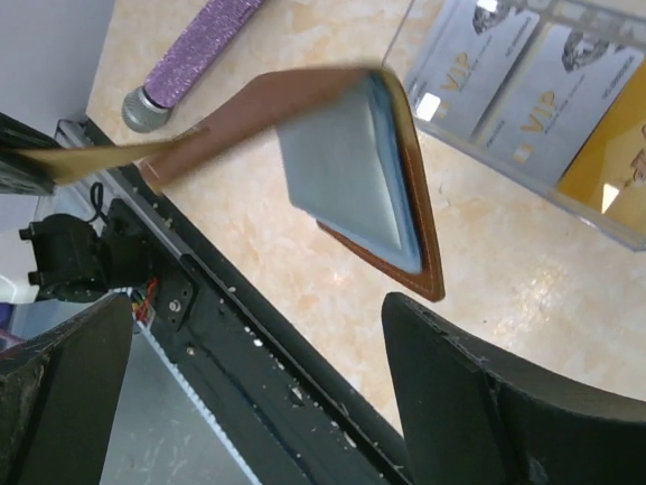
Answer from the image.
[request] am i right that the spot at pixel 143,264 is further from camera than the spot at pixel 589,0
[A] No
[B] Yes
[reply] [B]
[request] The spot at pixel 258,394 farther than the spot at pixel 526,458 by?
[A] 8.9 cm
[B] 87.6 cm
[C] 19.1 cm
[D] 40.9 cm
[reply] [D]
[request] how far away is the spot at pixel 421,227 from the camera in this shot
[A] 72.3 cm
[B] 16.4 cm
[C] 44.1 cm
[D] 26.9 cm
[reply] [B]
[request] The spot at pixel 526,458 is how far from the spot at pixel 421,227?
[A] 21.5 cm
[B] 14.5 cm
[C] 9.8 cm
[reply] [C]
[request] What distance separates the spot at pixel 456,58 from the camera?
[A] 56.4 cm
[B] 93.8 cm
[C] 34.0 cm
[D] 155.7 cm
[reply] [C]
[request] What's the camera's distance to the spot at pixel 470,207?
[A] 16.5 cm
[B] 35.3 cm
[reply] [B]
